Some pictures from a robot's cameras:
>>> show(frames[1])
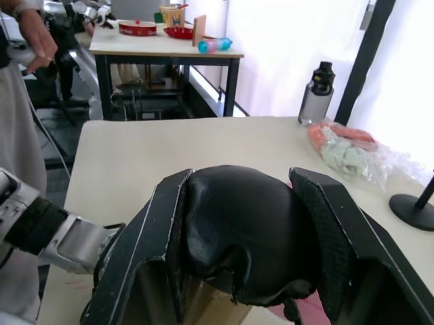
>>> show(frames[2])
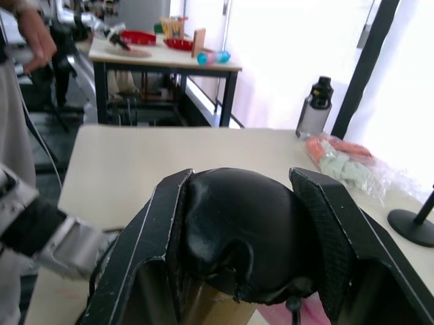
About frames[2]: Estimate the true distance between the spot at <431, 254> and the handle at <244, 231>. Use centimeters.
60.4 cm
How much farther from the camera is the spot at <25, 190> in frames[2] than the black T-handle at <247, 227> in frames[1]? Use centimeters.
21.8 cm
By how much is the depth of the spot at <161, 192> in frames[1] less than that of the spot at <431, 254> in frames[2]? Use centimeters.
41.4 cm
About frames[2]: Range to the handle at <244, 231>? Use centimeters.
6.5 cm
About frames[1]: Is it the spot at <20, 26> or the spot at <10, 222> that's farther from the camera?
the spot at <20, 26>
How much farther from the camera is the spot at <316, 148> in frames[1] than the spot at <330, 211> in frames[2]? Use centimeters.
61.5 cm
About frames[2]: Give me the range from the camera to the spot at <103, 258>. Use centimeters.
28.7 cm
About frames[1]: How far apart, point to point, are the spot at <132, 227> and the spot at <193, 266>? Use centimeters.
1.9 cm
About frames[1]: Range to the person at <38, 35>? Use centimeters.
55.6 cm
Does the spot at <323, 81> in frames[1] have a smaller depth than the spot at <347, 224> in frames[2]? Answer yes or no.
no
